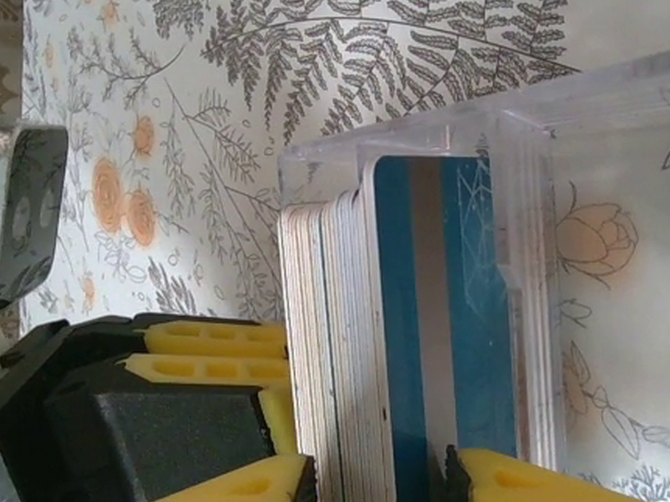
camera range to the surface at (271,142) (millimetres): 216
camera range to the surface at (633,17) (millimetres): 119
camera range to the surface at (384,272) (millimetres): 91
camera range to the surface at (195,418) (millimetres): 142
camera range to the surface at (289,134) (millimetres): 207
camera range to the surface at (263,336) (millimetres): 191
